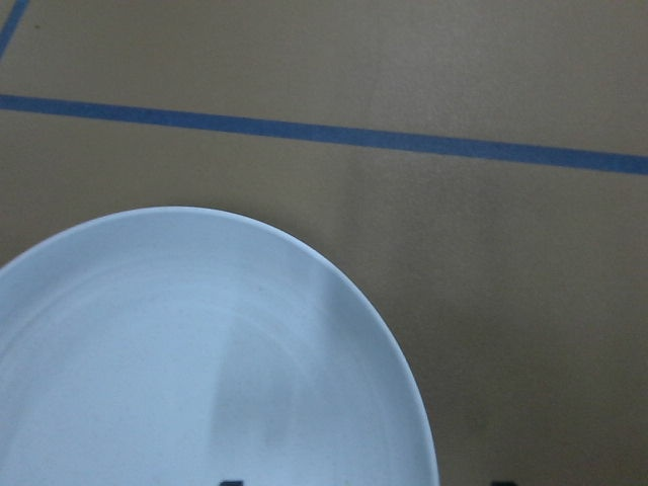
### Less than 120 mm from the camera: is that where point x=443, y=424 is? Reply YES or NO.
NO.

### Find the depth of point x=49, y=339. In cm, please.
21.5 cm.

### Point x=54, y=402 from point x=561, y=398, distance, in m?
0.221 m.

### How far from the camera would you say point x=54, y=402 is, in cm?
21.0 cm.

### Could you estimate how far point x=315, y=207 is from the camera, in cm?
23.3 cm.

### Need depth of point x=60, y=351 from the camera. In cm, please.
21.4 cm.

